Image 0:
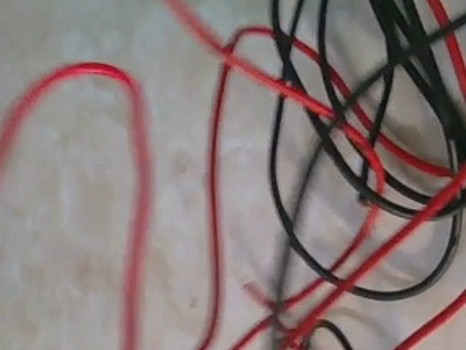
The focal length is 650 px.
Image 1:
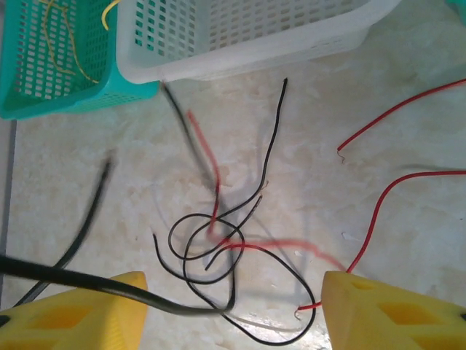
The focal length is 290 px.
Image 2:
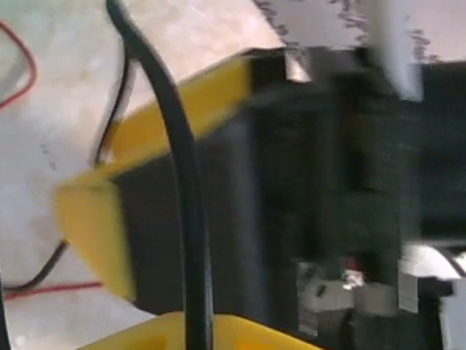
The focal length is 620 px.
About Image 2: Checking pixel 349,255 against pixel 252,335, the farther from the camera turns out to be pixel 349,255.
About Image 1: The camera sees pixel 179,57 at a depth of 34.1cm.
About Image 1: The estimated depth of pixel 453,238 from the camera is 23.0cm.
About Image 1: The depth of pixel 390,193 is 25.4cm.
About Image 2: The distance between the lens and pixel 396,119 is 15.0cm.
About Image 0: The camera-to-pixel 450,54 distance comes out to 20.4cm.
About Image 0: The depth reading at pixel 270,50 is 27.6cm.
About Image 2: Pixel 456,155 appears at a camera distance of 17.3cm.
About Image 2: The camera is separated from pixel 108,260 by 16.1cm.
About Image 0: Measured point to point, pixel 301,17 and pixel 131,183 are 14.2cm apart.
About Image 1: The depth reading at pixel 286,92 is 31.1cm.
